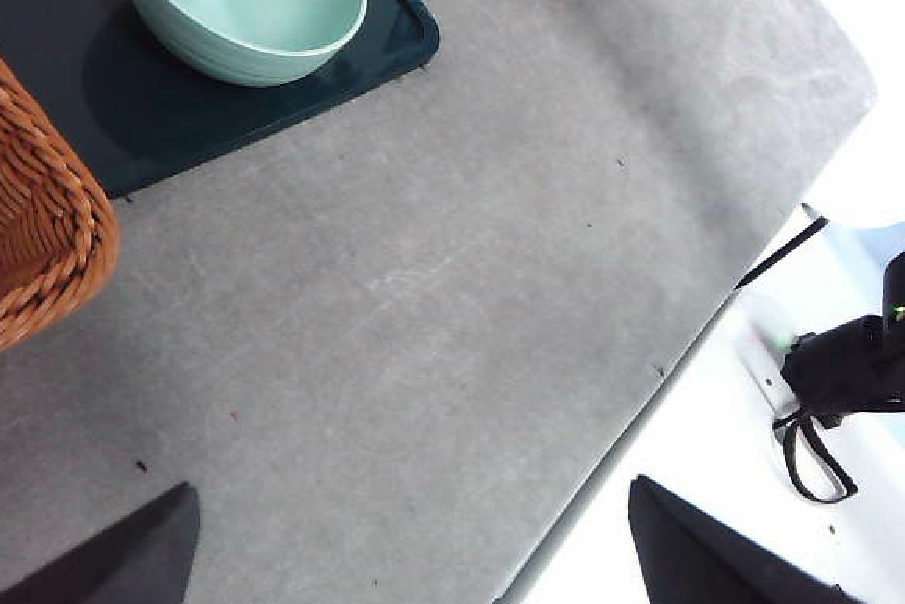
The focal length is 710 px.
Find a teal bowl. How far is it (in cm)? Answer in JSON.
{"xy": [253, 17], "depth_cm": 39.3}
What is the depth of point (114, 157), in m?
0.325
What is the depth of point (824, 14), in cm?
81.4
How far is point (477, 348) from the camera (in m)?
0.393
